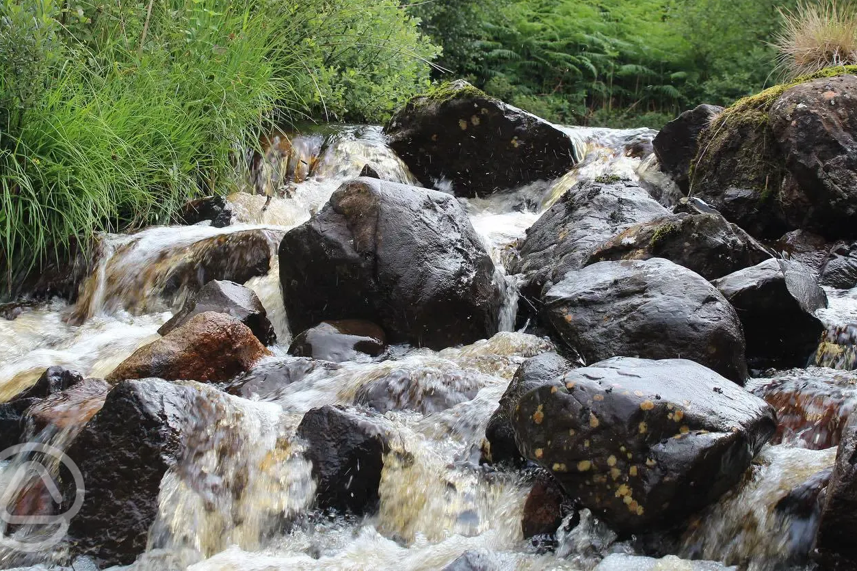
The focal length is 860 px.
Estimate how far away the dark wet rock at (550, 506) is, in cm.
323.0
